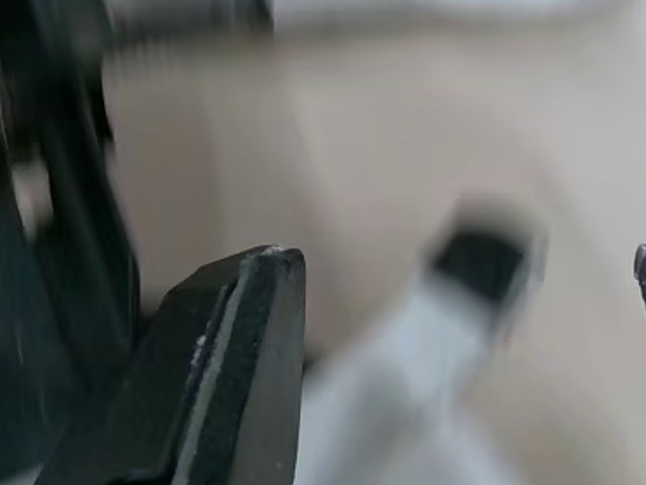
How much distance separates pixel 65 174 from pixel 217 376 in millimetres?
98

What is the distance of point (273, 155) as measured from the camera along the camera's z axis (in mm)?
243

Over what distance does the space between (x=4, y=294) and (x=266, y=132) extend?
0.415 ft

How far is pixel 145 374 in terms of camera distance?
0.068 m

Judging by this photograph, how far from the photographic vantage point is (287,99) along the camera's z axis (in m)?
0.261

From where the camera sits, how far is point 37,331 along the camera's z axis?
140mm

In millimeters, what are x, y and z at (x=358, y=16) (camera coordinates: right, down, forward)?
(16, -98, 291)

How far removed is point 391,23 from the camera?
30.1 centimetres

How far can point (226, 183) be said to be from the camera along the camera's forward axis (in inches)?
9.08

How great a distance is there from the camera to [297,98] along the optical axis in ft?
0.861

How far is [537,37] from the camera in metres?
0.317

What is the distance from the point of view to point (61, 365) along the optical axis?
13.7 cm

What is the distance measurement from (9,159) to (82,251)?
23 mm

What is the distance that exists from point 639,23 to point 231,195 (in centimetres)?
25.1

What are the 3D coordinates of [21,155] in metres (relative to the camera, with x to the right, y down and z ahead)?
(-0.061, -0.018, 0.147)

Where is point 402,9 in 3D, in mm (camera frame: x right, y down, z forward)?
(35, -102, 293)
